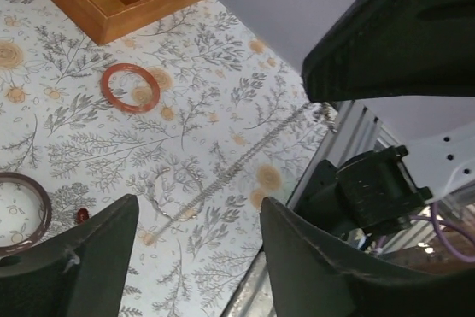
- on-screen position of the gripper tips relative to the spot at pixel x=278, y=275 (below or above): above
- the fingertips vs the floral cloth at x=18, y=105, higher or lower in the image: lower
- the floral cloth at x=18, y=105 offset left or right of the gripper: left by 0.193 meters
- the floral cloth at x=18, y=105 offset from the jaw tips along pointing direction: 0.191 meters
